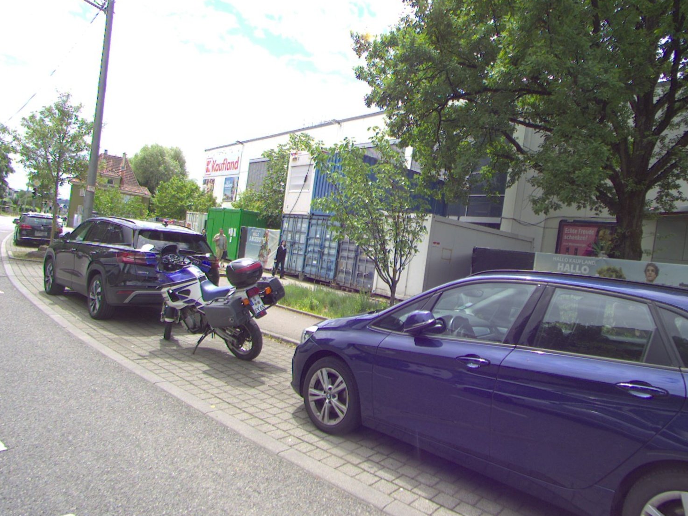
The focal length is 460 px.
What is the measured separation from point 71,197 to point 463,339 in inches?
3355

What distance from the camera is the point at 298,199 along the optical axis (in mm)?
21253

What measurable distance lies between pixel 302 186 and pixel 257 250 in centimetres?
487

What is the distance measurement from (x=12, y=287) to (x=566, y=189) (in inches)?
464

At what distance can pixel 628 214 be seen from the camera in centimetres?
1419

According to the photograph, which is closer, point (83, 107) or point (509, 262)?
point (509, 262)

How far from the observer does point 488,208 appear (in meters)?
23.9

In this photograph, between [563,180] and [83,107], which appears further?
[83,107]

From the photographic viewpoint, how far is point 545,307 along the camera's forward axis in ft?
9.40

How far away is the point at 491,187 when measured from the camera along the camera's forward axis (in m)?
22.2

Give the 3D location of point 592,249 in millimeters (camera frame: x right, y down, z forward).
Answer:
(12358, -429, 21927)

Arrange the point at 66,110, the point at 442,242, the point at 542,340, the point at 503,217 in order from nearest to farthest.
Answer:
the point at 542,340, the point at 442,242, the point at 66,110, the point at 503,217

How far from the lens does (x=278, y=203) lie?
82.2ft

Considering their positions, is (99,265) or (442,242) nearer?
(99,265)

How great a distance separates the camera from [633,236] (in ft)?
46.2

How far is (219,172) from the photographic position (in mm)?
54436

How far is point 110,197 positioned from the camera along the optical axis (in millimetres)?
40164

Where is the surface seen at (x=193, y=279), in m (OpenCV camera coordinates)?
(-1.94, 0.28, 6.19)

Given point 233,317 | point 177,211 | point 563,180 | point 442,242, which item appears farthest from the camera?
point 177,211

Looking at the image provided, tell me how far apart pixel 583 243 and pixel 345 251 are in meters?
12.7

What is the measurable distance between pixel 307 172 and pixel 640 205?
1324cm

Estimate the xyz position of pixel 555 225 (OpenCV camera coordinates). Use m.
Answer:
(11.31, -1.69, 23.72)

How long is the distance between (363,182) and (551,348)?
264 inches
